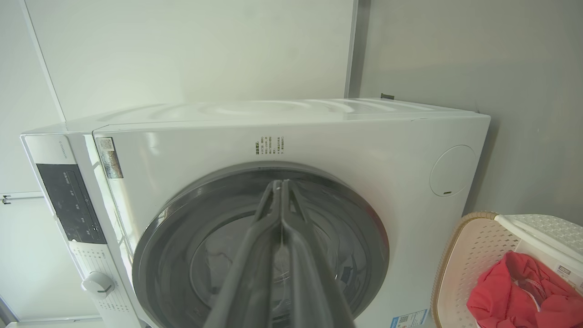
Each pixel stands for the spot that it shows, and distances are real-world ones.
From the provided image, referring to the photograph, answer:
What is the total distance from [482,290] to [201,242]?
1.735ft

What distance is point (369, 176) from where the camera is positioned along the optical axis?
0.421m

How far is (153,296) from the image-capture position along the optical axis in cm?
41.0

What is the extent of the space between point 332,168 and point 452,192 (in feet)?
0.931

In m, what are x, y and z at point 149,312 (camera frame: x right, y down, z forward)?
(-0.271, 0.250, 0.418)

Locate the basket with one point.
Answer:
(474,254)

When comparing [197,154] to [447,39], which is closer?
[197,154]

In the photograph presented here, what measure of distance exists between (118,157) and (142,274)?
0.204 meters

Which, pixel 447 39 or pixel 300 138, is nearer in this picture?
pixel 300 138

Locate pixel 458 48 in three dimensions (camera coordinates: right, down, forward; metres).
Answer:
(0.376, -0.301, 0.486)

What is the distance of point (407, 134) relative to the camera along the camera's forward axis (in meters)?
0.406

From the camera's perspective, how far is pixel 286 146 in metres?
0.377

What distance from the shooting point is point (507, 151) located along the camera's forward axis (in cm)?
40.3

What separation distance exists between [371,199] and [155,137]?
0.394m

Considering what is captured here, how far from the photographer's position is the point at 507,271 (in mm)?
394

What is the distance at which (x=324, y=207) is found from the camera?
37.8 cm

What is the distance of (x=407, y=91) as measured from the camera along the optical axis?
2.197ft
